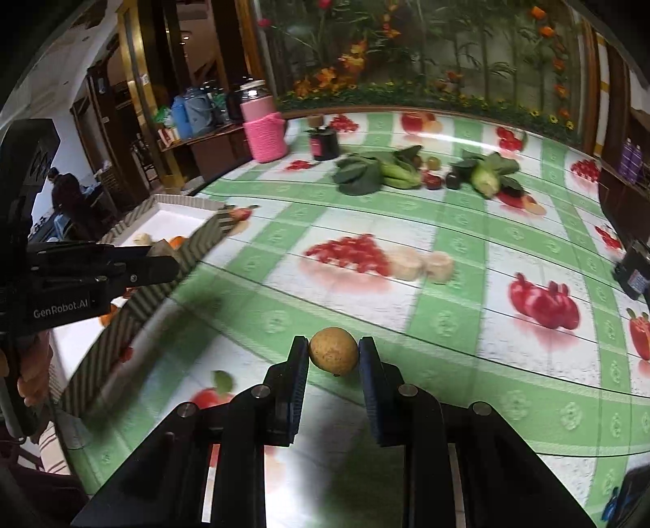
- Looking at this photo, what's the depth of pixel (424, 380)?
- 147 millimeters.
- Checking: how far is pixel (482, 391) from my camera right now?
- 133 millimeters.
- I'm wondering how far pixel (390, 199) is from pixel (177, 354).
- 296 millimeters.
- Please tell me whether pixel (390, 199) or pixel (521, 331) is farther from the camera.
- Pixel (390, 199).
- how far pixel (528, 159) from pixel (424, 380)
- 487 millimeters.
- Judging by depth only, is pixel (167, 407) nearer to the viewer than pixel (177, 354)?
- Yep.
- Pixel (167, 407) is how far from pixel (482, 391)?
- 232 millimeters.
